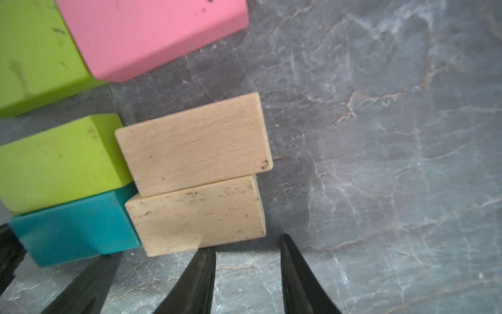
* **farther target (the pink block at (129, 35), the teal block at (86, 228)):** teal block
* **object width the tan block at (213, 214) (inches):** 1.1
* **the tan block at (213, 214) measured length (inches):** 2.4
* **sensor-to-lime-green block at (65, 165) distance (inches):** 3.0
* **the tan block at (213, 214) distance from lens (inches):** 3.1
